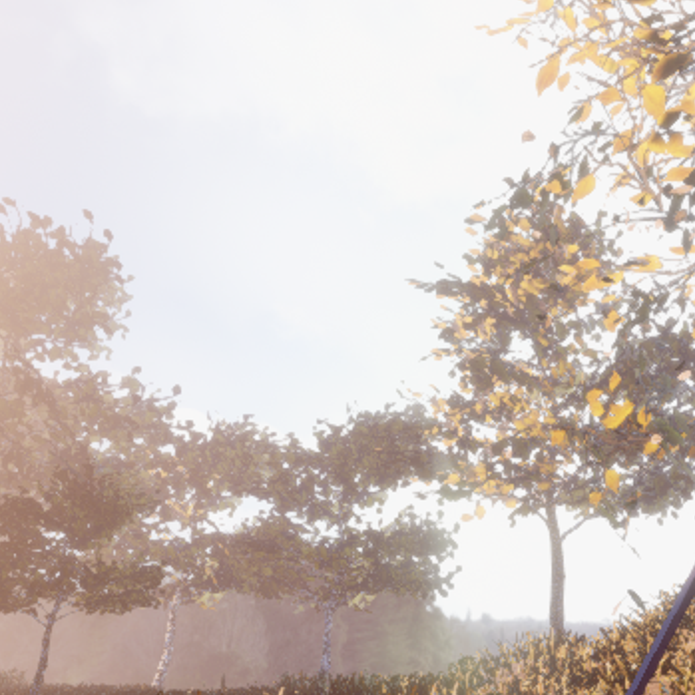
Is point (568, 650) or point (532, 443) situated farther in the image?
point (532, 443)

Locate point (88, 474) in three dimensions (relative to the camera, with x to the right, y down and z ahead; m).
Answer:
(-10.59, 5.60, 27.79)

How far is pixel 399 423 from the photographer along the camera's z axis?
42.3 meters

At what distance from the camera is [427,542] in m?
42.0

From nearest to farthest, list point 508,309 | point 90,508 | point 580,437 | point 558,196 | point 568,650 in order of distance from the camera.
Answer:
point 558,196
point 568,650
point 90,508
point 580,437
point 508,309

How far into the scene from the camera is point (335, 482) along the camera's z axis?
4150cm

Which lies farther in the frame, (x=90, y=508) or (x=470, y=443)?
(x=470, y=443)

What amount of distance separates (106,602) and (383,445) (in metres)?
23.9

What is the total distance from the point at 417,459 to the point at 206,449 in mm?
21662

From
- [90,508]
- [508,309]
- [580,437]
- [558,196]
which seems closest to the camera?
[558,196]

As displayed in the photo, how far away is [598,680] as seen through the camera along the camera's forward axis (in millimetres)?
17703

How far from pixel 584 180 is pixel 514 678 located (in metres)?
15.1

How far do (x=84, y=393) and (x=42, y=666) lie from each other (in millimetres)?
16944

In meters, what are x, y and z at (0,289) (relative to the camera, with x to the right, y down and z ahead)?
(-18.68, -2.65, 38.96)

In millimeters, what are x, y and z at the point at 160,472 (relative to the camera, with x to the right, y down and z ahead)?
(-13198, 9509, 47458)

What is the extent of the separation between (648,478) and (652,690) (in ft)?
86.0

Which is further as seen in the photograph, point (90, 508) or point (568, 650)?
point (90, 508)

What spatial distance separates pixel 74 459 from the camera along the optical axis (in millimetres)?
36827

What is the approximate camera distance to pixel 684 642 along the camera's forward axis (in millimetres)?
17735

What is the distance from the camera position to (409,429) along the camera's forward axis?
133 ft

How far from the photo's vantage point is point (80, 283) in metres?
43.5

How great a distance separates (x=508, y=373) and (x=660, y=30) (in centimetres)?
2039

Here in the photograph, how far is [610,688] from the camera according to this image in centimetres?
1611
